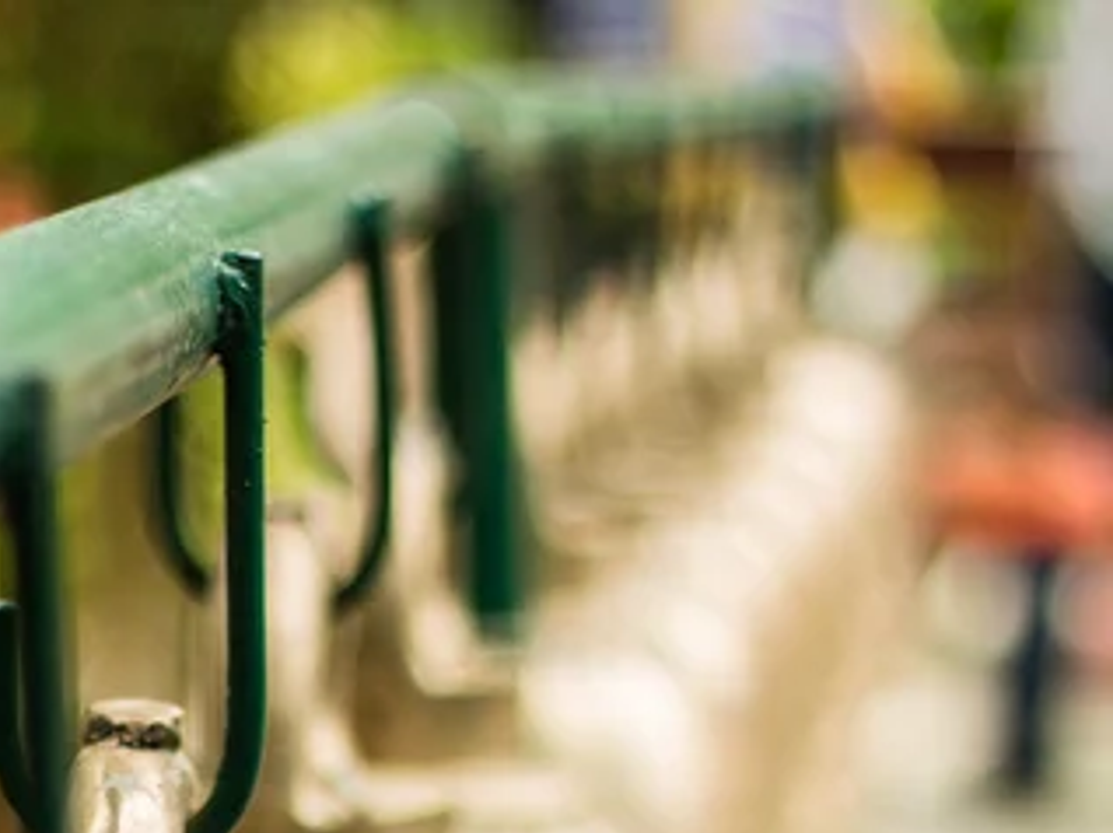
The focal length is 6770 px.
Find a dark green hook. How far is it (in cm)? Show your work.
Pixel: (379, 446)
Endpoints: (197, 596), (390, 215)
Size in the image = √((390 − 197)² + (596 − 215)²) = 427 px
True size ≈ 11.9 cm
Depth = focal length × true size / size in the image = 6770 × 11.9 / 427 = 188.7 cm
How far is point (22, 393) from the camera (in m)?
1.29
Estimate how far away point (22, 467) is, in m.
1.30
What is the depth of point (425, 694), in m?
2.20
